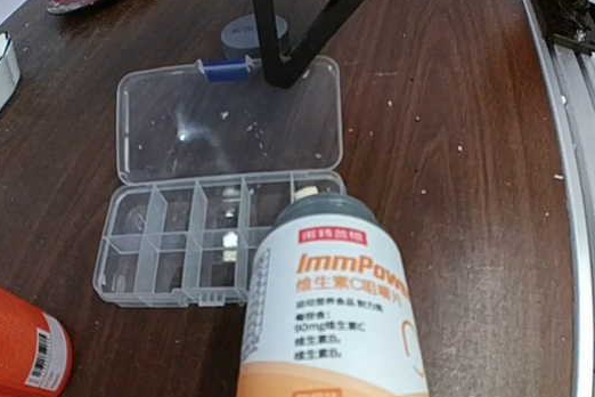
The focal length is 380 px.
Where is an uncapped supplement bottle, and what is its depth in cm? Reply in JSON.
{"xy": [334, 326], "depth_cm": 8.6}
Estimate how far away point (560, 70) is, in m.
0.27
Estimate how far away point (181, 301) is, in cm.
17.6
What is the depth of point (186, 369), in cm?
16.3
